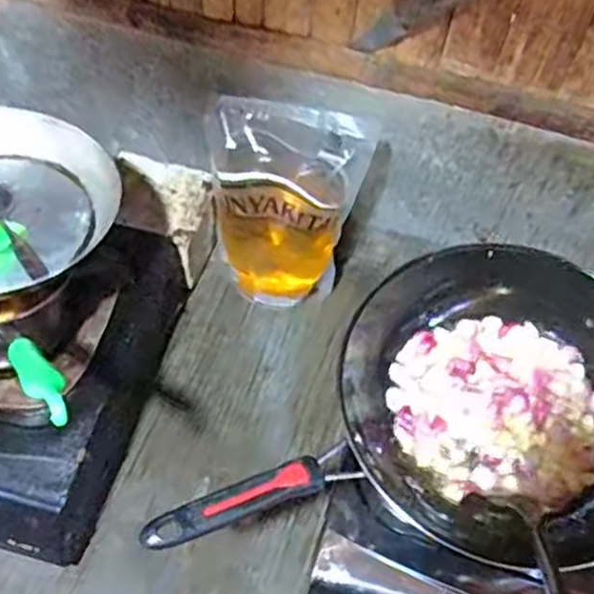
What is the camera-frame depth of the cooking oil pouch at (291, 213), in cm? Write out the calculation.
Edges: (290, 102), (290, 305)
Physical size across the line of sight ≈ 23.0 cm
Size in the image = 305 - 102 = 203 px
Focal length ≈ 720 px
Depth = focal length · physical size / size in the image = 720 · 23.0 / 203 = 81.6 cm
